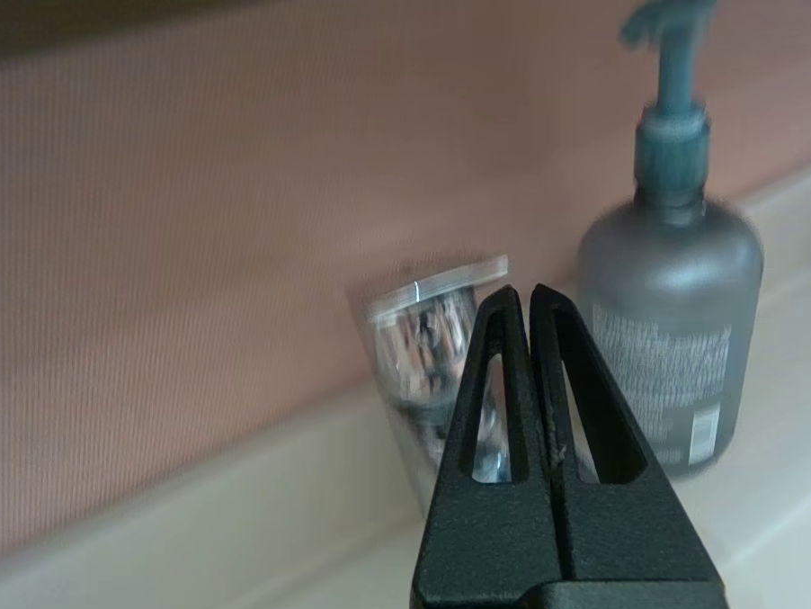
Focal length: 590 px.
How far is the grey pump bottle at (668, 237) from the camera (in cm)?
23.3
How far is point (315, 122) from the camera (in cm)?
22.0
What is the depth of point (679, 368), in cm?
24.3
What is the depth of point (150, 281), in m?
0.220
